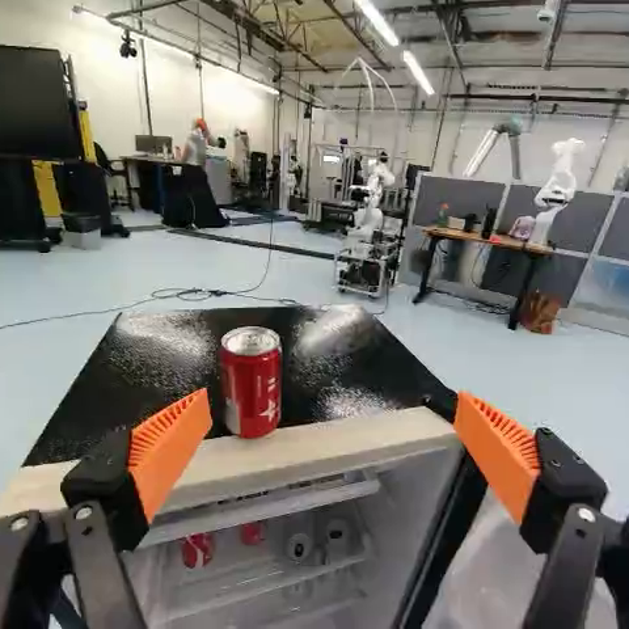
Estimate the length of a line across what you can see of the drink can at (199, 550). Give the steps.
Physical size ≈ 5.3 cm
Opposite edges: (181, 552), (212, 549)
Apparent size = √((212 - 181)² + (552 - 549)²) = 31 px
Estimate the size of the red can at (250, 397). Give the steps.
Physical size ≈ 11.2 cm
Opposite edges: (250, 326), (250, 437)
Apparent size = 437 - 326 = 111 px
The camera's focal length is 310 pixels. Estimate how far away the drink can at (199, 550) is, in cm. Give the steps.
Depth = focal length · physical size / apparent size = 310 · 5.3 / 31 = 53.0 cm
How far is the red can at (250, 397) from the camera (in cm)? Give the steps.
Depth = focal length · physical size / apparent size = 310 · 11.2 / 111 = 31.3 cm
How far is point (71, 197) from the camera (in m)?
3.875
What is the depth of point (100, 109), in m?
5.443
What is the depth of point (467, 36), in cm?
651.2
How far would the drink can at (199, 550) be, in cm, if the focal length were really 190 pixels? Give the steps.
Depth = focal length · physical size / apparent size = 190 · 5.3 / 31 = 32.5 cm
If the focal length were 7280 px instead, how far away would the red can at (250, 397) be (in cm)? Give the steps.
Depth = focal length · physical size / apparent size = 7280 · 11.2 / 111 = 734.6 cm
